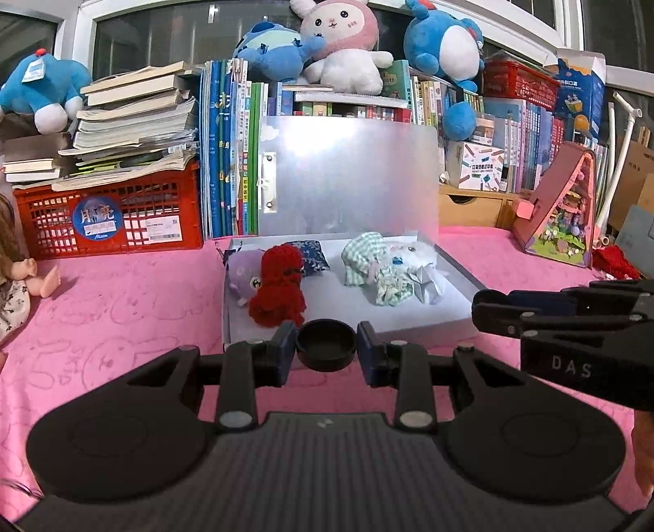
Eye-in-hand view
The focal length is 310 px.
whats closer to the camera the surface at (200, 228) or the black cap located at (326, 345)
The black cap located at (326, 345)

More than 700 millimeters between the camera and the surface at (314, 174)? Write 1 for yes and 0 for no.
0

What is the depth value of the surface at (556, 181), in mm?
Approximately 472 millimeters

